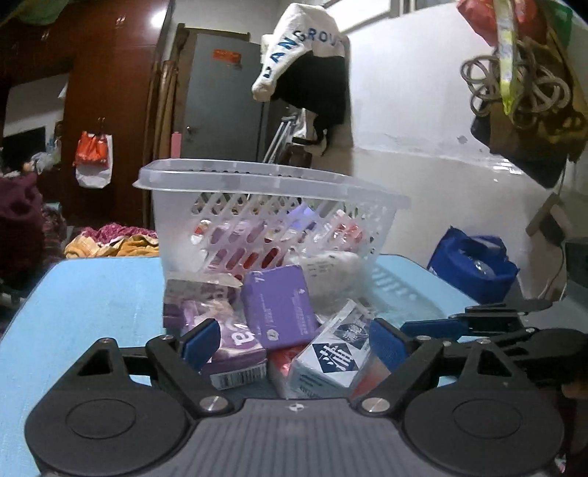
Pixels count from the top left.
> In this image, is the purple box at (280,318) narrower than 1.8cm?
no
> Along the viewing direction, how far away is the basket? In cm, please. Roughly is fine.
Approximately 22cm.
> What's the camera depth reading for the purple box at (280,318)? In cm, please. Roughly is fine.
Roughly 17cm from the viewpoint.
